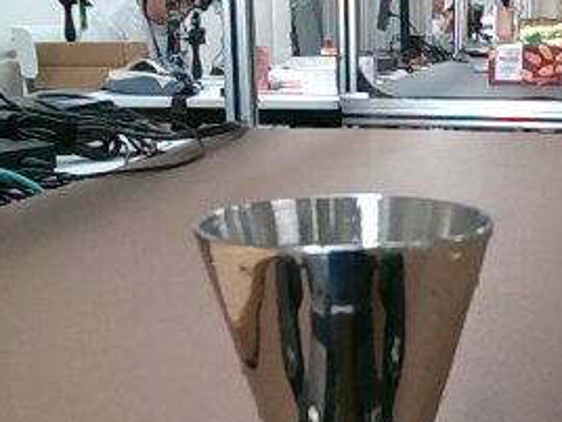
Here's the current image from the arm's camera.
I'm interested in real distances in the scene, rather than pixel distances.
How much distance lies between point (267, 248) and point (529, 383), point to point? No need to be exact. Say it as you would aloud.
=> twenty-eight centimetres
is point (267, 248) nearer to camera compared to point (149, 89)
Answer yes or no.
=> yes
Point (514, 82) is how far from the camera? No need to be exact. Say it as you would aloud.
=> two hundred twenty-five centimetres
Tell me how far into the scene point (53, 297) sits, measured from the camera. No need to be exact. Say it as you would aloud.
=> fifty-one centimetres
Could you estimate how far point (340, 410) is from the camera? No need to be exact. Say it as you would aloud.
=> eleven centimetres
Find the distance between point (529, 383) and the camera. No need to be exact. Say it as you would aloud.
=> thirty-five centimetres
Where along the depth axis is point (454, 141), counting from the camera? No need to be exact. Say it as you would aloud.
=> one hundred fifteen centimetres
